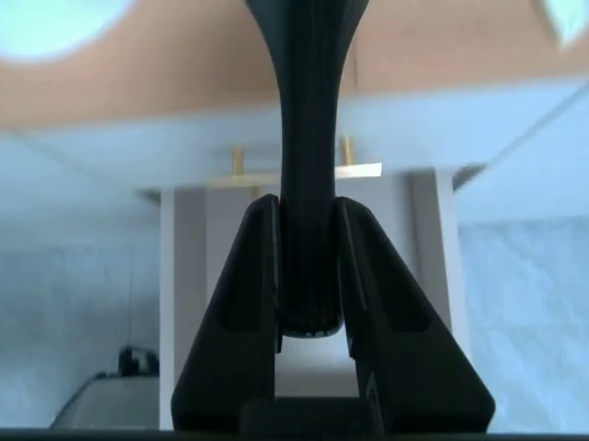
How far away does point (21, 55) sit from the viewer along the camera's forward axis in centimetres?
26.3

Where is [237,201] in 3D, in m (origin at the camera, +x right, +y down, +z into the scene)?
(-0.091, -0.031, 0.635)

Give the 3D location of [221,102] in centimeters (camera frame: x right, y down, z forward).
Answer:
(-4.7, -7.6, 25.7)

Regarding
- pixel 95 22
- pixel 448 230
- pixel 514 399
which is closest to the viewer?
pixel 95 22

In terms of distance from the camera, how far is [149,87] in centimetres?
25.4

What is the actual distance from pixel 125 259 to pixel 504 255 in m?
0.95

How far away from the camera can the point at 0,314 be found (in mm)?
1093

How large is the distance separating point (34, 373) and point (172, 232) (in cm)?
90.2

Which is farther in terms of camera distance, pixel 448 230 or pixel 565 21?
pixel 448 230

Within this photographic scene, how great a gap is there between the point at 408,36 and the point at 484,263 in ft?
2.68

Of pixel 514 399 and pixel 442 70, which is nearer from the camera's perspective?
pixel 442 70

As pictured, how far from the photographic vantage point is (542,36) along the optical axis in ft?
0.82

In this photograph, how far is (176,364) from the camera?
48.4 cm

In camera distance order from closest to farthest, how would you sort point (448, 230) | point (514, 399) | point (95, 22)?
1. point (95, 22)
2. point (448, 230)
3. point (514, 399)

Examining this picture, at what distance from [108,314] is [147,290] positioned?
0.422 ft

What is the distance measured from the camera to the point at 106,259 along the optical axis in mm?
1073

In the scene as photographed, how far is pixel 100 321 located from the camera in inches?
42.12

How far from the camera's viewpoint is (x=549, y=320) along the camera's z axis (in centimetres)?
92.6

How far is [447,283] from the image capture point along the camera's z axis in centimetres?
49.0

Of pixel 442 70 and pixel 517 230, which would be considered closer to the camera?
pixel 442 70

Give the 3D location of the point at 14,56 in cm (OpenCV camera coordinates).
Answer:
(-19.0, -11.1, 26.4)

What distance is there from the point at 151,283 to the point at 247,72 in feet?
3.01
